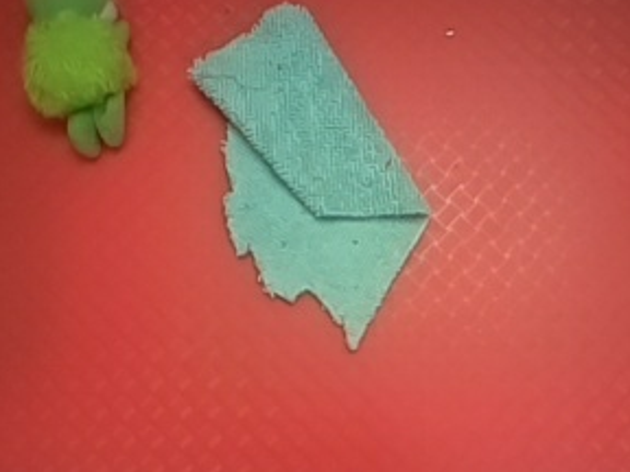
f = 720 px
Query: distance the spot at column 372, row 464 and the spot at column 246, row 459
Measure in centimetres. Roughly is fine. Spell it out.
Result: Five centimetres
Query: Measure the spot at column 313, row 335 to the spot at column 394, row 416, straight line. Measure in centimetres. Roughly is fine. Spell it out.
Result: Four centimetres
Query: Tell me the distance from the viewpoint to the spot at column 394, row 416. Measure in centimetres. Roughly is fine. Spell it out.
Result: Twenty-eight centimetres
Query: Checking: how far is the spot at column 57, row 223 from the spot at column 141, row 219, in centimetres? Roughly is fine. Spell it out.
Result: Three centimetres
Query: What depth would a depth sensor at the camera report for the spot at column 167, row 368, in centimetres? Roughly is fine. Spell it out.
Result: Twenty-nine centimetres
